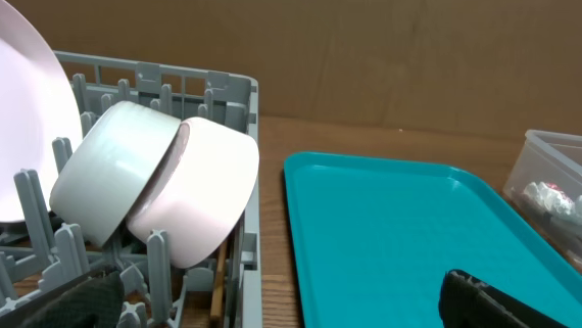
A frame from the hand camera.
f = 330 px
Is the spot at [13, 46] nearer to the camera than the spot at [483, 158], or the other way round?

spot at [13, 46]

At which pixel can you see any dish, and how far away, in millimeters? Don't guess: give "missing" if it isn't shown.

[205, 189], 216 mm

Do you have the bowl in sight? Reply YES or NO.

YES

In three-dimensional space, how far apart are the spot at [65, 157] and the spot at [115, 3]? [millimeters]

330

